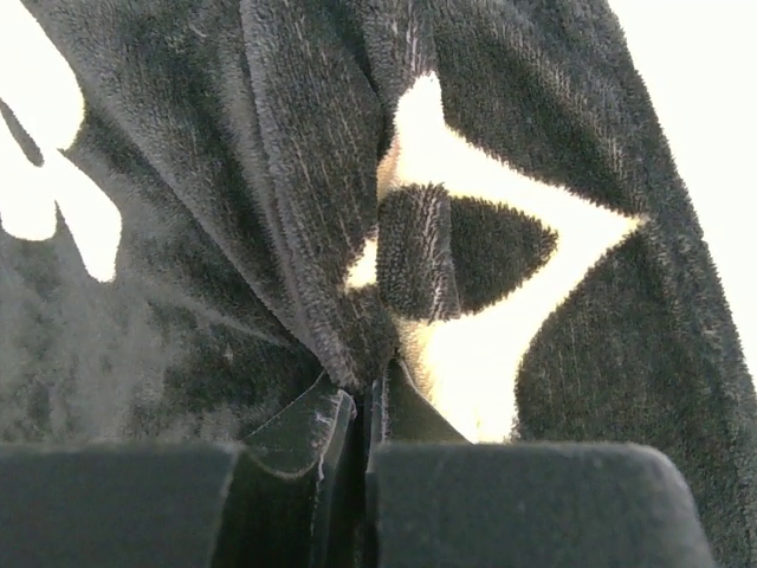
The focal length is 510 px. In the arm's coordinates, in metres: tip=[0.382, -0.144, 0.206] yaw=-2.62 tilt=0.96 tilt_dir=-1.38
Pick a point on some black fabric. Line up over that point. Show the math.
Black fabric: at (270, 107)
Spot straight below the gripper: (370, 354)
Gap right in the image ≈ -0.034 m
Gap up in the image ≈ 0.059 m
Image right, in the arm's axes = (cos(yaw), sin(yaw)) = (cos(-2.62), sin(-2.62)) = (-0.867, -0.498)
Image up, in the arm's axes = (-sin(yaw), cos(yaw)) = (0.498, -0.867)
Move = gap right × image right + gap up × image up = -0.034 × (-0.867, -0.498) + 0.059 × (0.498, -0.867) = (0.059, -0.034) m
Target = tip + move = (0.382, -0.144) + (0.059, -0.034) = (0.441, -0.178) m
Distance to move = √(0.059² + (-0.034)²) = 0.068 m
Already lined up (within 0.02 m)? 0.068 ≥ 0.02, so no
